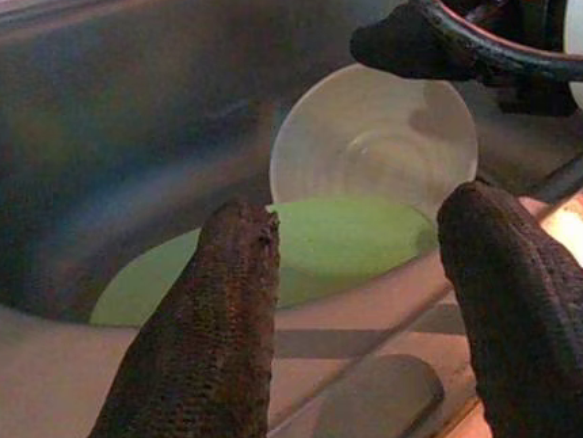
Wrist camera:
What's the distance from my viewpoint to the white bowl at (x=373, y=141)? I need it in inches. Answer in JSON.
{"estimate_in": 17.6}
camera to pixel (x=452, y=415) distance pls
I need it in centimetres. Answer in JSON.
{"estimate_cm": 10.7}
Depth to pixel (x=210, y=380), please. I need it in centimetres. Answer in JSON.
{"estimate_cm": 6.4}
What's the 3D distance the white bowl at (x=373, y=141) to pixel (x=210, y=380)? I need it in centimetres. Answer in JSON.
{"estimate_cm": 39.9}
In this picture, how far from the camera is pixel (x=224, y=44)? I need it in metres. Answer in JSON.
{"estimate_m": 0.472}
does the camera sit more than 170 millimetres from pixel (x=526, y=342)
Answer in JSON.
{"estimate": false}
